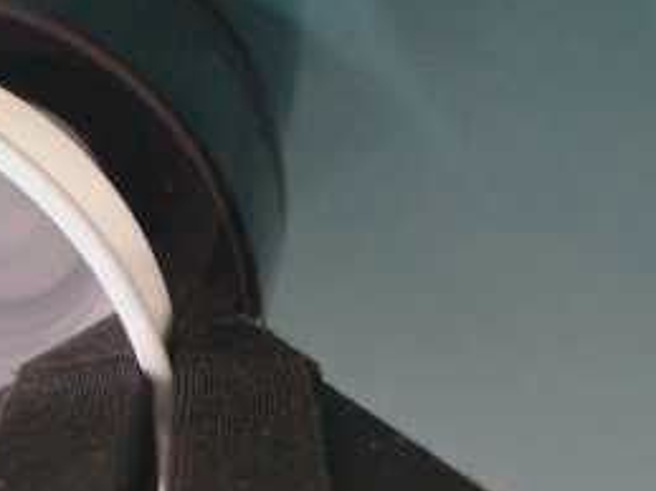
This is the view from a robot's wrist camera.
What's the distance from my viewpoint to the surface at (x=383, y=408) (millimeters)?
251 mm
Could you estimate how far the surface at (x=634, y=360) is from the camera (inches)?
9.7 in
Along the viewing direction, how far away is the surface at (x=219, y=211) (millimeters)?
179 mm
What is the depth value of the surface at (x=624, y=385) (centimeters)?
24.8 cm
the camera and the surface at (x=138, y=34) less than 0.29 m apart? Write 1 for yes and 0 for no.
1
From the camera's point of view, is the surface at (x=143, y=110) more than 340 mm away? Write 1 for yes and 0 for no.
0
